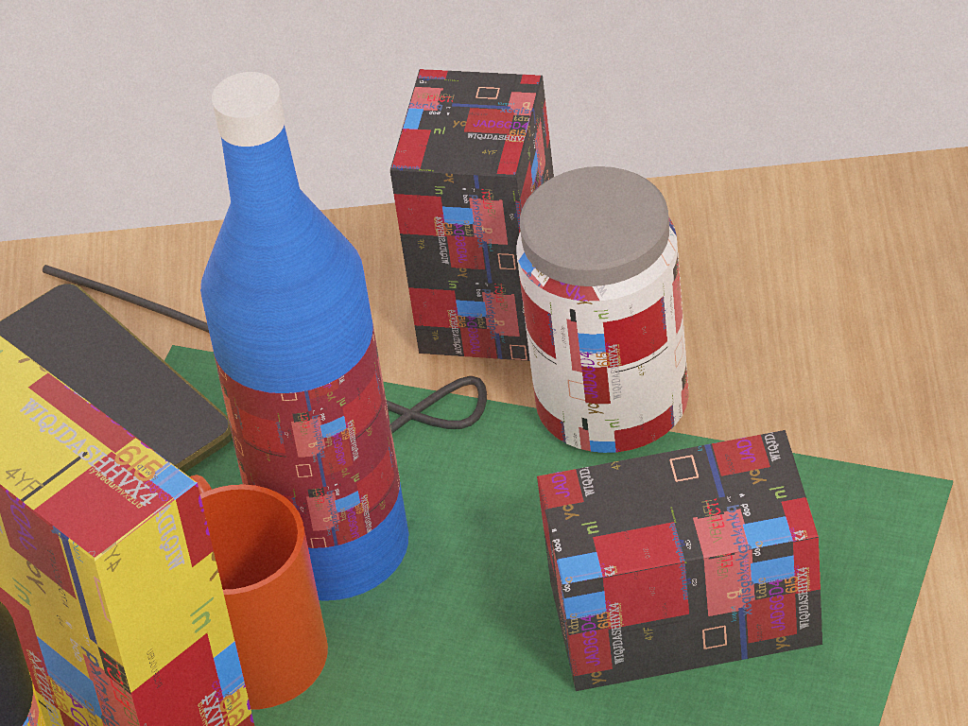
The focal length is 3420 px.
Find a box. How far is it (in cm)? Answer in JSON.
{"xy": [469, 206], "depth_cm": 171.0}
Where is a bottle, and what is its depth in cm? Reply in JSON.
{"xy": [300, 352], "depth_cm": 155.9}
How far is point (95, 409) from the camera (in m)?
1.499
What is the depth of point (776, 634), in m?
1.625
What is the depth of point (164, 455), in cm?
175.3
